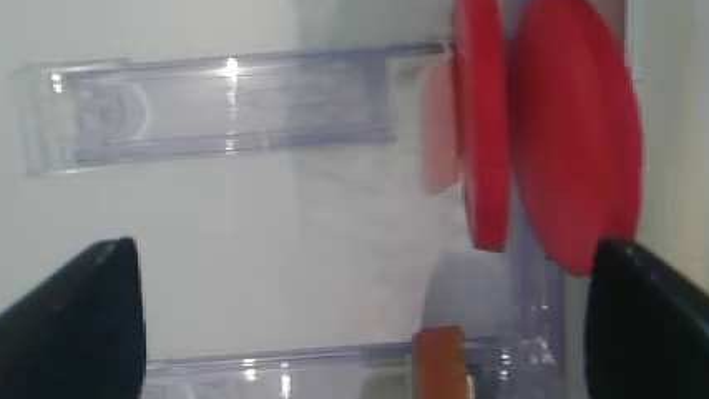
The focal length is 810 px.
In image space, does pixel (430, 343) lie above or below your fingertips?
In the picture, pixel (430, 343) is below the fingertips.

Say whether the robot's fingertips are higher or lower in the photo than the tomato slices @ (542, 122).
The robot's fingertips are lower in the photo.

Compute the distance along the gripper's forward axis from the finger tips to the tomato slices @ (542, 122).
9.6 cm from the fingertips.

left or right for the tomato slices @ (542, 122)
Right, that's it.

